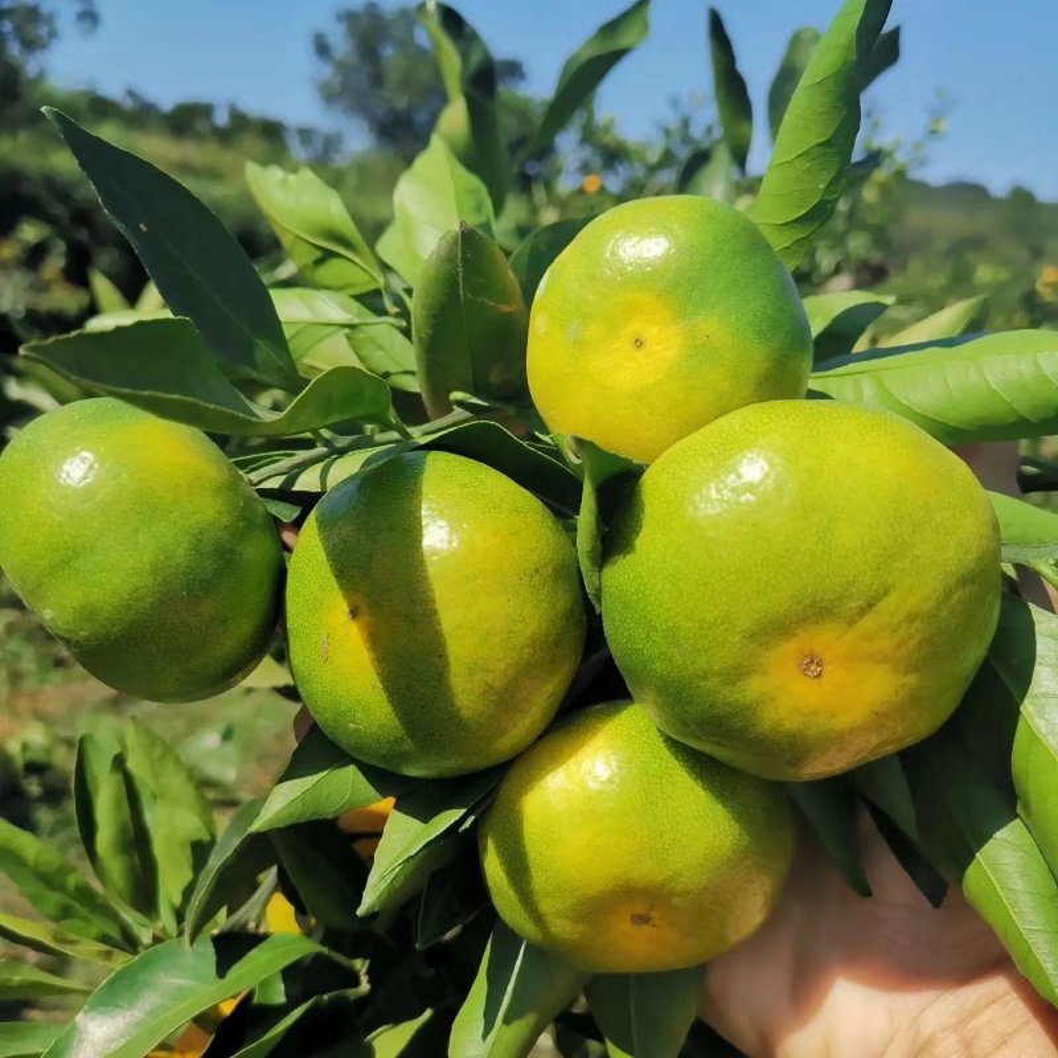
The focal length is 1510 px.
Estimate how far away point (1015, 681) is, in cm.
31.8
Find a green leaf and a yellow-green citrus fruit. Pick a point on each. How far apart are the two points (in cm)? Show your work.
Green leaf: pixel (200, 381), depth: about 27.4 cm
Yellow-green citrus fruit: pixel (804, 587), depth: about 28.1 cm
Offset across the image: about 11.7 cm
Depth offset = 28.1 - 27.4 = 0.7 cm
Straight-line distance = sqrt(offset across the image^2 + depth offset^2) = sqrt(11.7^2 + 0.7^2) = 11.7 cm
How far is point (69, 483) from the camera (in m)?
0.312
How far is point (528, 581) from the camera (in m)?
0.304
